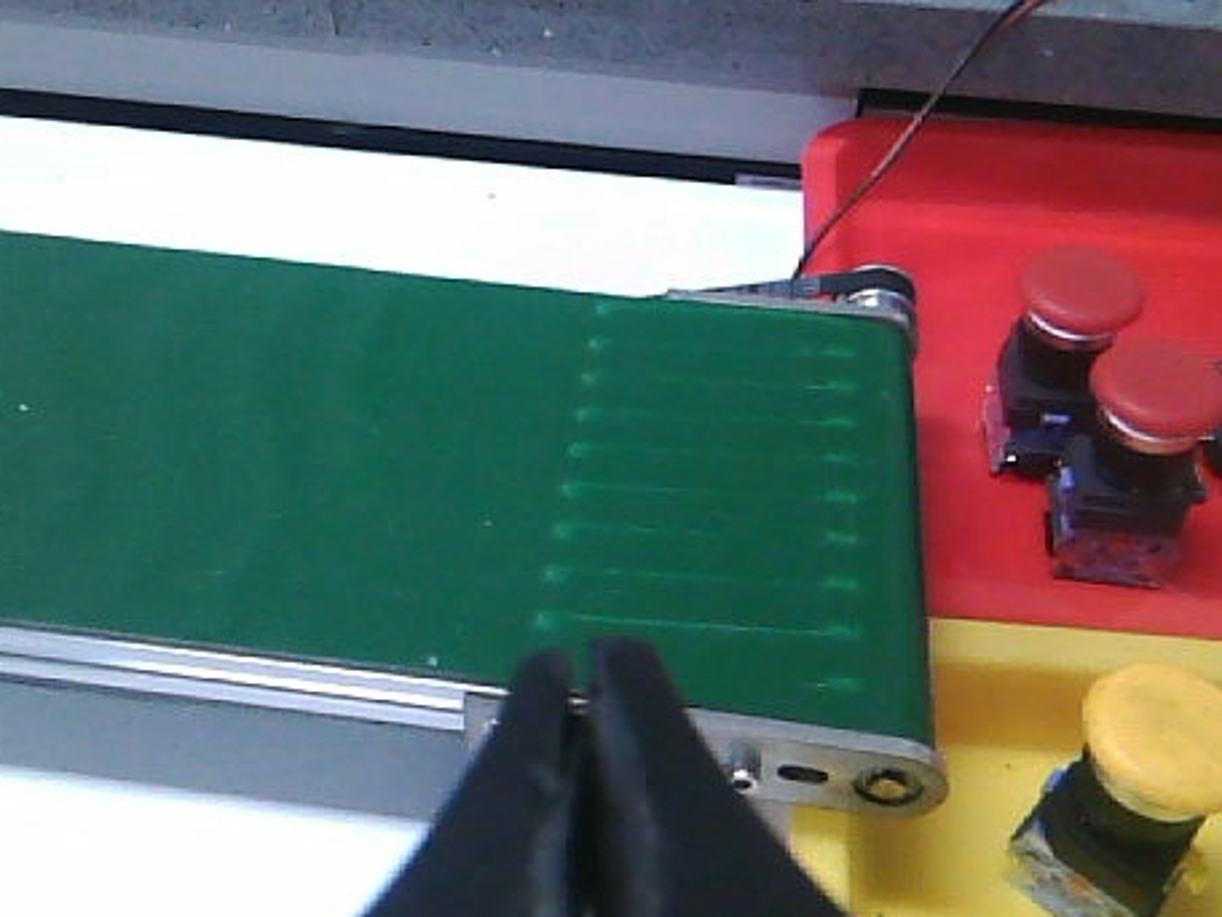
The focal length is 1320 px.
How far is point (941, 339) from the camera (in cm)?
50.3
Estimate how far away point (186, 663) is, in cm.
32.3
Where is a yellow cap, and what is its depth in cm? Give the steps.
Pixel: (1175, 749)
Opposite edges: (1171, 668), (1171, 819)
Apparent size = 819 − 668 = 151 px
Physical size ≈ 3.5 cm
Depth = focal length × physical size / apparent size = 1320 × 3.5 / 151 = 30.6 cm
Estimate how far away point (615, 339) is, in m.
0.40
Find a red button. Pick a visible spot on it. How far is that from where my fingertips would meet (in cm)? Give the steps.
Where the fingertips would meet: at (607, 752), depth ≈ 11.7 cm
Red button: at (1078, 288), depth ≈ 41.1 cm
Forward = object depth − fingertip depth = 41.1 − 11.7 = 29.4 cm
Right of the fingertips ≈ 15.4 cm
Down from the fingertips ≈ -6.3 cm
Distance = √(forward² + right² + down²) = √(29.4² + 15.4² + (-6.3)²) = 33.8 cm
